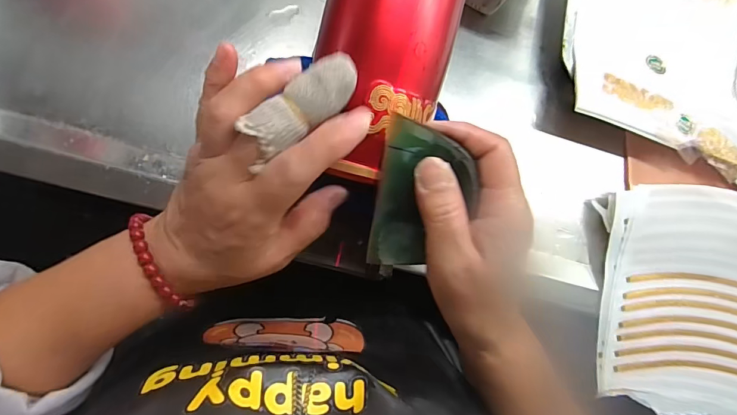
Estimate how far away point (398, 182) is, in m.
0.232
